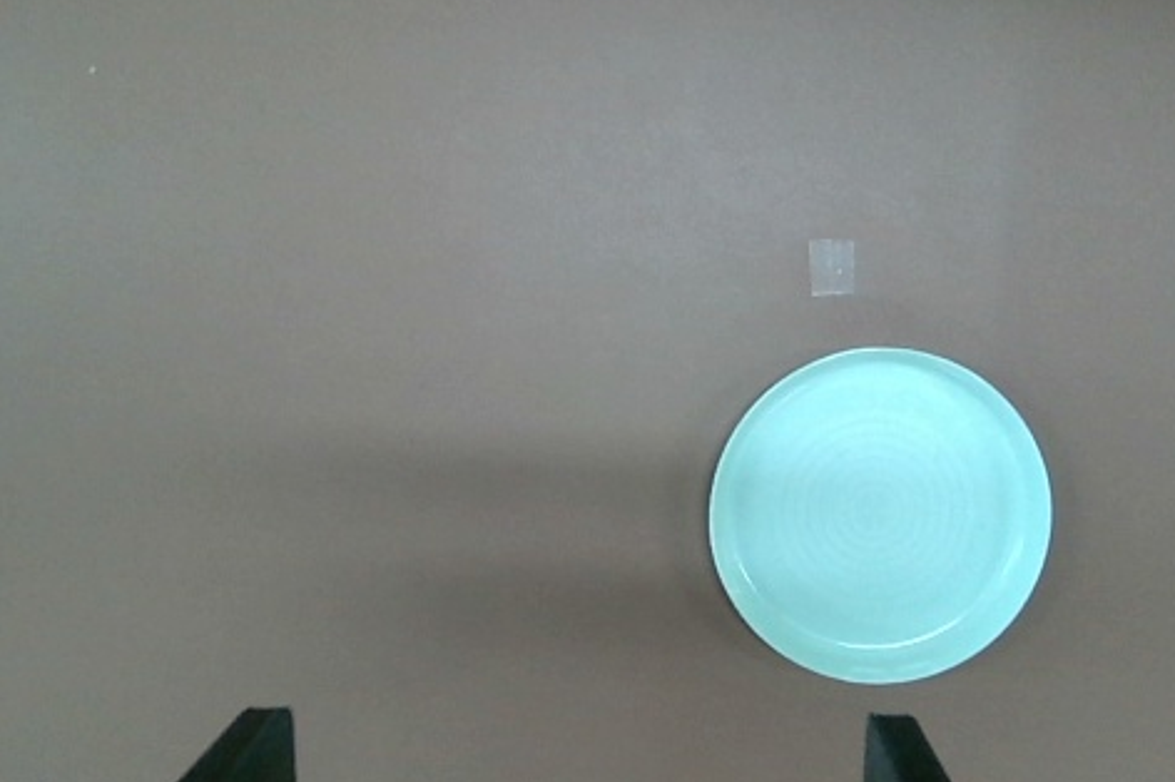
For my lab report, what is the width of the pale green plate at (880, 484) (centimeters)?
approximately 18.6 cm
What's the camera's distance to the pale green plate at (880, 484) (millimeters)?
approximately 532 mm
